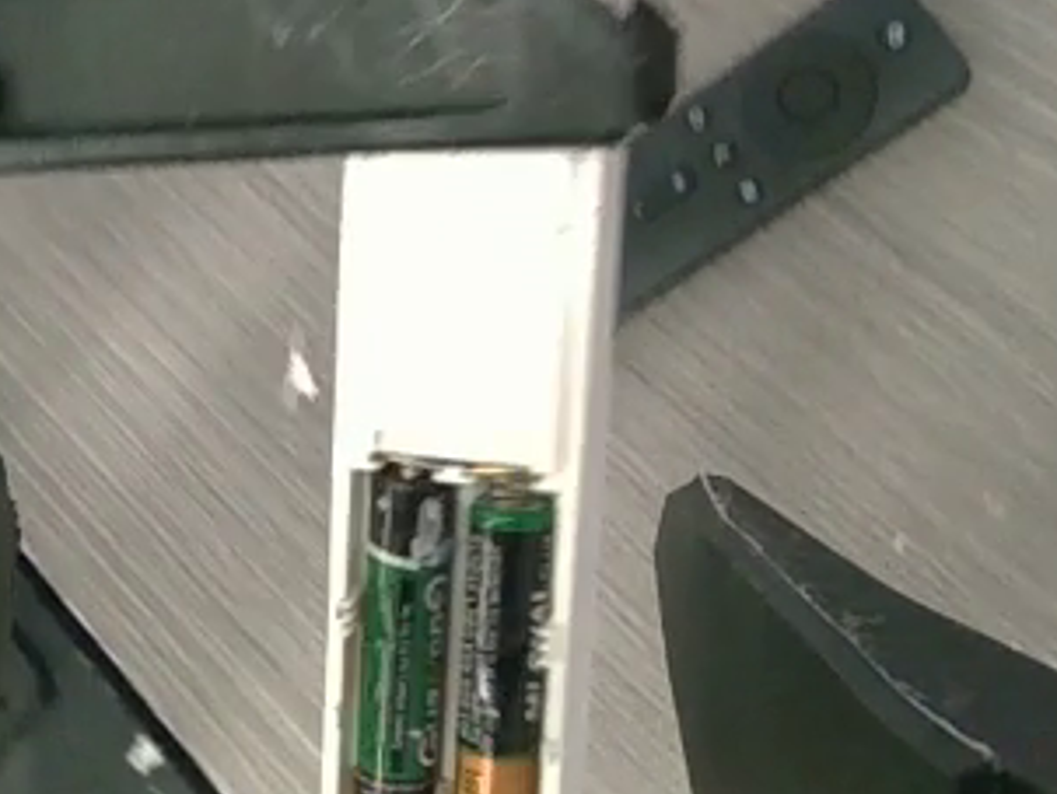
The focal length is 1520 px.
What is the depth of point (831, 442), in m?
0.37
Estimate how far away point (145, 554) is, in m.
0.44
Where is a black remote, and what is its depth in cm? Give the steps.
Location: (852, 75)
Opposite edges: (719, 78), (800, 197)
Size in the image = √((800 - 719)² + (197 - 78)²) = 144 px
Real size ≈ 3.7 cm
Distance from the camera = focal length · real size / size in the image = 1520 · 3.7 / 144 = 39.1 cm
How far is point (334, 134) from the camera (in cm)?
16.0
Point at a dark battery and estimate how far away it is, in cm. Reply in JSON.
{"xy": [502, 669], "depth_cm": 17.3}
